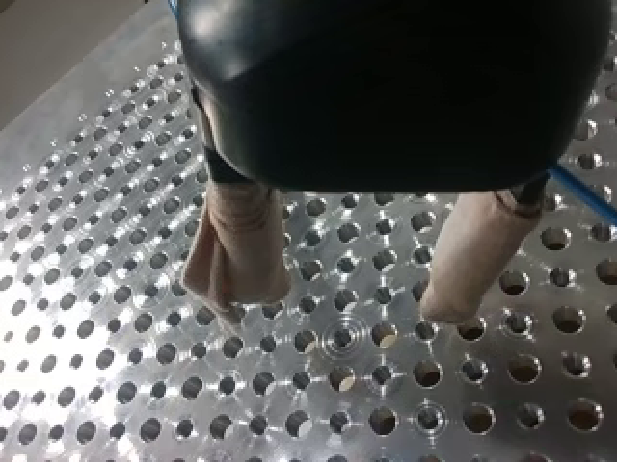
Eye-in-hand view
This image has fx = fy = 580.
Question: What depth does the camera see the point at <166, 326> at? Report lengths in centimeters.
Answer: 23

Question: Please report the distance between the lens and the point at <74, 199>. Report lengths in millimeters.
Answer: 295

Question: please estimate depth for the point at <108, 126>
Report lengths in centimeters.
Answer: 32

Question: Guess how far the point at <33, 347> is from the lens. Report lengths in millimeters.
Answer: 251

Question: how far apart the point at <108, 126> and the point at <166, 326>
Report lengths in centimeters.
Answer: 14

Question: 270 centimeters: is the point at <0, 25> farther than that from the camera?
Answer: no

